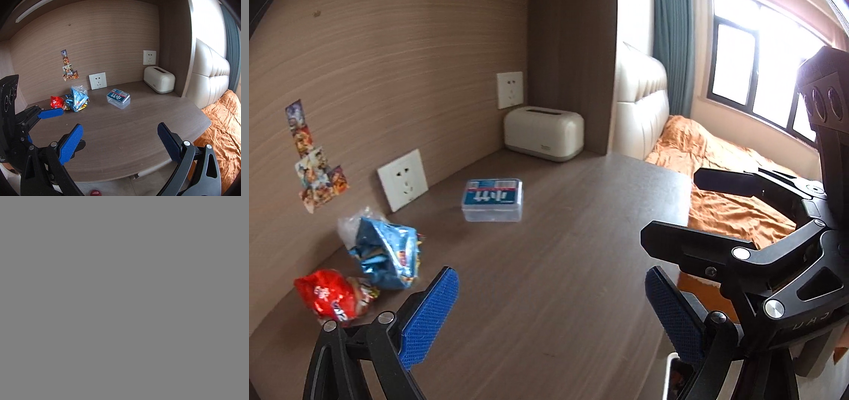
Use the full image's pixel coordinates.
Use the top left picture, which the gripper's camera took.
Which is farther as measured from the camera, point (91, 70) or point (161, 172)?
point (161, 172)

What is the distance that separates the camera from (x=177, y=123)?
0.872 feet

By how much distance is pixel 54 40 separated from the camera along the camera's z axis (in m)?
0.287

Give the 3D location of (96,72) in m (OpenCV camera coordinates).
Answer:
(-0.120, -0.135, 0.447)

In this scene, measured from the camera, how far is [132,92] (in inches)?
17.21

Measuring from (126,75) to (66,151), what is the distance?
0.477 meters

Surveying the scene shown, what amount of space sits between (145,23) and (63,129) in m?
0.608

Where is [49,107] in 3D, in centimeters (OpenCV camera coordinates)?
(-36.2, 4.1, 37.5)

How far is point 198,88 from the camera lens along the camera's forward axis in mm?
459

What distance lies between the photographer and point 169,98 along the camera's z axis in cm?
38.4

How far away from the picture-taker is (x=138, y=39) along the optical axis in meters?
0.402

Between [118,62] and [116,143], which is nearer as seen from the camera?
[116,143]

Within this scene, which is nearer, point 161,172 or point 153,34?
point 153,34

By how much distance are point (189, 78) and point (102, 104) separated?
16.19 inches

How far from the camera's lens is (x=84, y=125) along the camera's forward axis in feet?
0.932

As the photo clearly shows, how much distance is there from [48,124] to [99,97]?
0.260 meters

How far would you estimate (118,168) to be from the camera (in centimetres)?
17.0

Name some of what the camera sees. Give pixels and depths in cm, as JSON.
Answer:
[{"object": "crumpled blue wrapper", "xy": [78, 99], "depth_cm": 32.9}, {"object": "red wrapper", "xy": [56, 102], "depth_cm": 31.3}, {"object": "stickers", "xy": [69, 70], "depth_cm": 40.0}]
